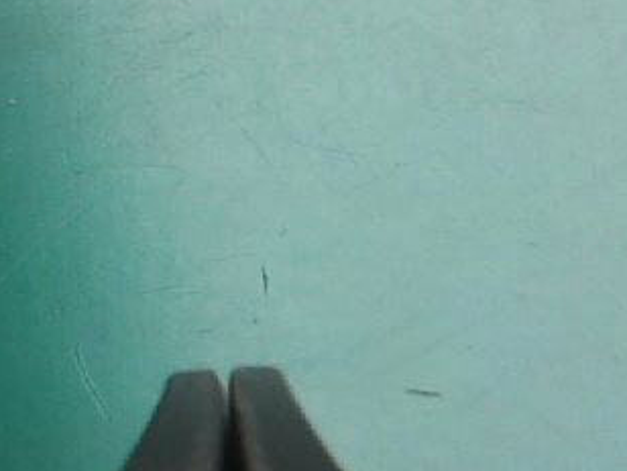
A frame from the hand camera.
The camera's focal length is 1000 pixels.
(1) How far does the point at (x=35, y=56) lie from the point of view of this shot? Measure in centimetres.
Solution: 30.5 centimetres
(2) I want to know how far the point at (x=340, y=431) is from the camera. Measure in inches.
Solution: 10.1 inches
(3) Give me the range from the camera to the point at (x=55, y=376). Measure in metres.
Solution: 0.259 metres
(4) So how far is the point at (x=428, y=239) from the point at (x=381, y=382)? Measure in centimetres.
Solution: 4.4 centimetres
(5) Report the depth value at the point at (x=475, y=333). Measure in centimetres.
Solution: 27.2 centimetres
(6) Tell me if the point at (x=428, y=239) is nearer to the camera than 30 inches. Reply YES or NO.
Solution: YES
